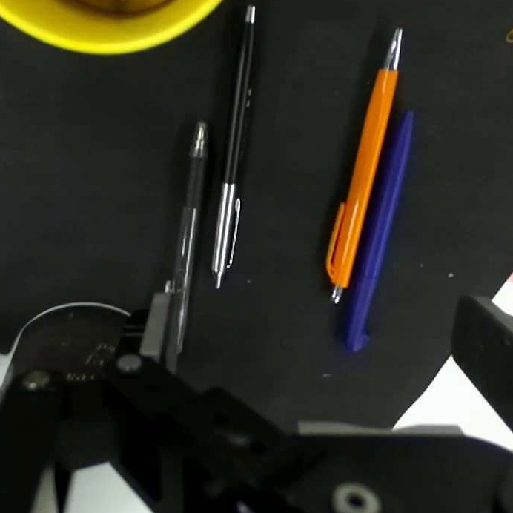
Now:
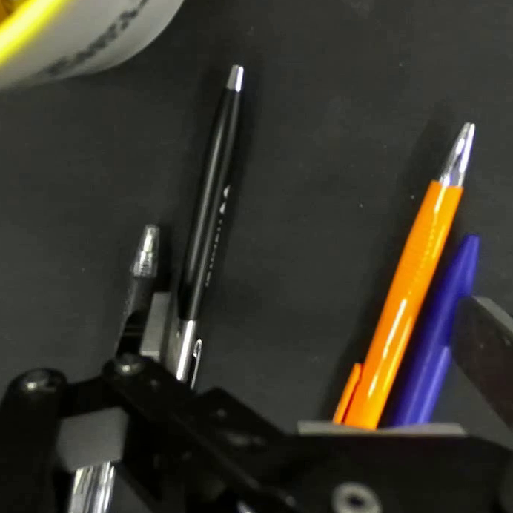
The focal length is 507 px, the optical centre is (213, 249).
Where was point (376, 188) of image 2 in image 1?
[344, 79]
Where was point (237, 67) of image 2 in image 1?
[251, 7]
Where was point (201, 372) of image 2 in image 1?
[240, 224]
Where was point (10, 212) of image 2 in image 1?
[104, 124]
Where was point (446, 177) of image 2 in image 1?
[387, 66]
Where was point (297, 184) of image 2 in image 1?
[293, 83]
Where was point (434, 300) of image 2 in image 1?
[388, 152]
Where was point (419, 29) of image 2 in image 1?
out of view
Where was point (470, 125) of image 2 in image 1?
[399, 30]
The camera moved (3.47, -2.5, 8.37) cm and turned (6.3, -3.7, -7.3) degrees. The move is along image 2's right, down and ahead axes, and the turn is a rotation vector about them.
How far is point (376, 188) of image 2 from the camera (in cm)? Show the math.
In image 1: (344, 79)
Lens distortion: small
Corrected for the turn = (344, 79) rotated by (-6.3, 3.7, 7.3) degrees = (392, 156)
Shift in y = 156 - 188 = -32 px
Pixels from centre = 156 - 249 = -93 px
Depth = (focal length * move down - pixels from centre * move ahead) / shift = (507 * (-2.5) - (-93) * 8.37) / (-32) = (-1267.5 - (-778.41)) / (-32) = -489.09 / (-32) = 15.3 cm
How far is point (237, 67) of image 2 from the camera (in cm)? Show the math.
In image 1: (251, 7)
Lens distortion: small
Corrected for the turn = (251, 7) rotated by (-6.3, 3.7, 7.3) degrees = (308, 79)
Shift in x = 308 - 237 = 71 px
Pixels from centre = 308 - 213 = 95 px
Depth = (focal length * move right - pixels from centre * move ahead) / shift = (507 * 3.47 - 95 * 8.37) / 71 = (1759.29 - 795.15) / 71 = 964.14 / 71 = 13.6 cm
